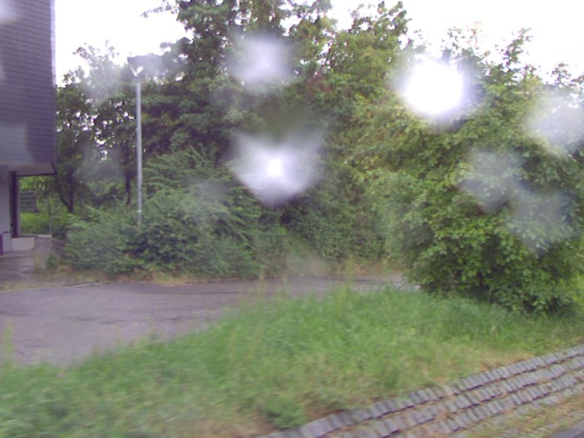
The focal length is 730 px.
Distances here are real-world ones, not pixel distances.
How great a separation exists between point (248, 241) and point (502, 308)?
7.20 m

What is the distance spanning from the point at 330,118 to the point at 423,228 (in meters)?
8.12

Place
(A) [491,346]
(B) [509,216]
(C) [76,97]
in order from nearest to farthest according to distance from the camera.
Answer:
(A) [491,346]
(B) [509,216]
(C) [76,97]

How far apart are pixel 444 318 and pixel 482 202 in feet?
7.48

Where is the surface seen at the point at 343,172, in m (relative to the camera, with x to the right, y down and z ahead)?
(1.34, -1.24, 21.23)

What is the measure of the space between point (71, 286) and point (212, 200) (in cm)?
424

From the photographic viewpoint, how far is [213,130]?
16299mm

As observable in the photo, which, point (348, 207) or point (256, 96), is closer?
point (256, 96)

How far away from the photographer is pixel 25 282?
11.2 m

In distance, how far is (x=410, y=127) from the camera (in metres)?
9.69

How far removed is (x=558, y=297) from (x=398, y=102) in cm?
306

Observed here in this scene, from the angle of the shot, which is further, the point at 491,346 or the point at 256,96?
the point at 256,96

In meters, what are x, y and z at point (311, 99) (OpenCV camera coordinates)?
(0.35, -2.45, 16.10)

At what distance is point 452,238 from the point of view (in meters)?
9.58

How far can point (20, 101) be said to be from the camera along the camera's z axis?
1775 centimetres

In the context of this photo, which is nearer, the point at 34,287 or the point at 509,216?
the point at 509,216

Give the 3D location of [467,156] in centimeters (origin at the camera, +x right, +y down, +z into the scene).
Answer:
(212, -74, 983)

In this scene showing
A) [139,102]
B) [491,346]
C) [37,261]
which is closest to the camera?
[491,346]

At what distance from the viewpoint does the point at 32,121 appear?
1811 centimetres

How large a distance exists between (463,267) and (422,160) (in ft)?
4.95

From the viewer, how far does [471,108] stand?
9134mm

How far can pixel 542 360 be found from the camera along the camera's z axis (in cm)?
748

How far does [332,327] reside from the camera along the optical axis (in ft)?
20.2
